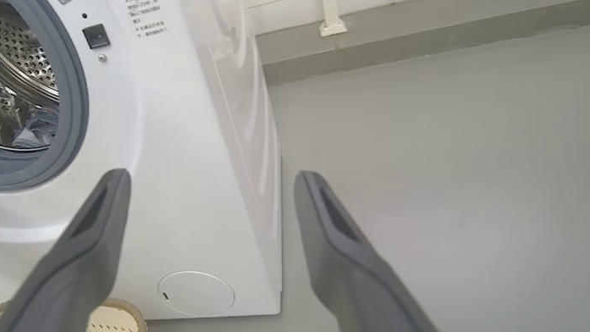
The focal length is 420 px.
The spot at pixel (438, 60) has a depth from the camera of 1125 mm.
The spot at pixel (352, 179) has a depth from the camera of 821 mm.
The spot at pixel (458, 110) has a depth from the camera of 935 mm.
The spot at pixel (559, 2) has a depth from the camera of 1097 mm.
The spot at pixel (87, 134) has a depth from the camera of 427 mm.
The spot at pixel (450, 196) has a depth from the camera of 748 mm.
The camera is separated from the spot at pixel (179, 186) by 446 mm.
